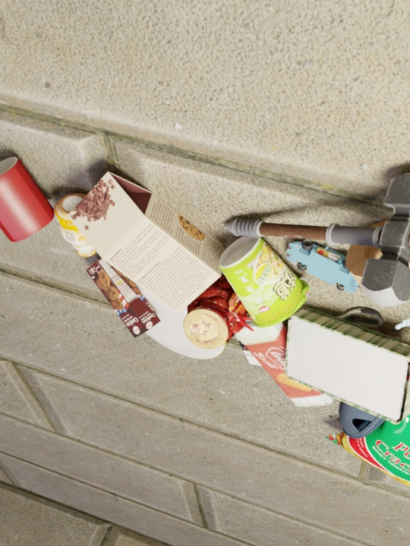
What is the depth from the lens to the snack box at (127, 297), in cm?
116.4
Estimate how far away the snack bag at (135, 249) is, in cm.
98.6
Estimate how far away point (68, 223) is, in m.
1.03
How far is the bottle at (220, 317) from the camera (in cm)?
105.7
